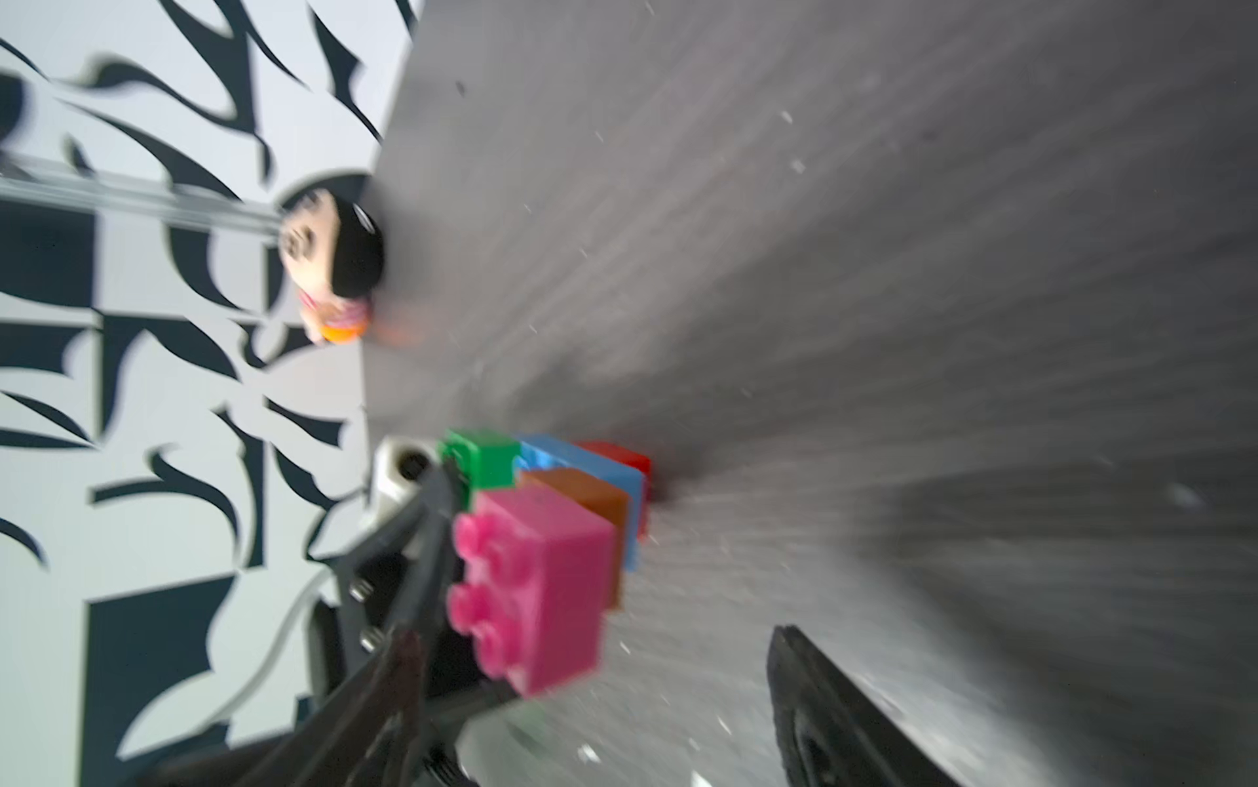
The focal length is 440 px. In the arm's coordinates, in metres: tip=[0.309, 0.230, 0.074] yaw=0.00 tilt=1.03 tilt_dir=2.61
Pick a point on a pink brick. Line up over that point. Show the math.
Pink brick: at (538, 585)
Going straight down, the gripper lands at: (775, 583)
Gap right in the image ≈ -0.004 m
Gap up in the image ≈ 0.015 m
Image right, in the arm's axes = (cos(yaw), sin(yaw)) = (cos(0.00), sin(0.00)) = (1.000, 0.000)
Image up, in the arm's axes = (-sin(yaw), cos(yaw)) = (0.000, 1.000)
Move = gap right · image right + gap up · image up = -0.004 · (1.000, 0.000) + 0.015 · (0.000, 1.000) = (-0.004, 0.015) m
New position = tip + move = (0.309, 0.230) + (-0.004, 0.015) = (0.305, 0.245) m
Distance to move = √((-0.004)² + 0.015²) = 0.016 m
Lined up to begin with (within 0.02 m)? 0.016 < 0.02, so yes
